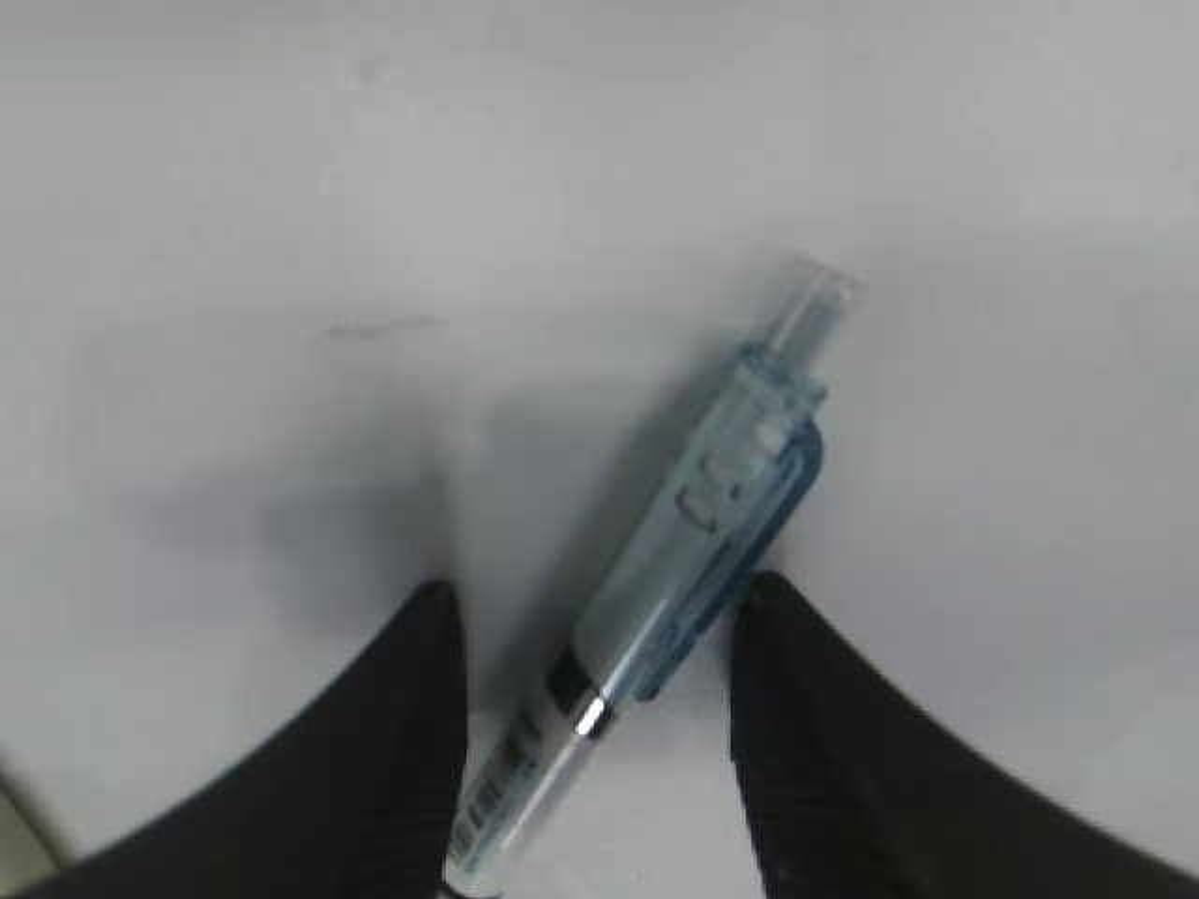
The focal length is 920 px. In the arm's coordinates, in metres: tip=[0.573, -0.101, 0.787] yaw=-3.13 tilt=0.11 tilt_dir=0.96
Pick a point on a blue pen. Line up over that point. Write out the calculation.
Blue pen: pixel (697, 544)
Spot straight below the gripper: (594, 607)
Gap right in the image ≈ 0.012 m
Gap up in the image ≈ 0.016 m
Image right, in the arm's axes = (cos(yaw), sin(yaw)) = (cos(-3.13), sin(-3.13)) = (-1.000, -0.012)
Image up, in the arm's axes = (-sin(yaw), cos(yaw)) = (0.012, -1.000)
Move = gap right * image right + gap up * image up = 0.012 * (-1.000, -0.012) + 0.016 * (0.012, -1.000) = (-0.012, -0.016) m
Goal = tip + move = (0.573, -0.101) + (-0.012, -0.016) = (0.561, -0.117) m
Distance to move = sqrt((-0.012)^2 + (-0.016)^2) = 0.02000 m
Lined up before moving (within 0.02 m)? 0.02000 >= 0.02, so no
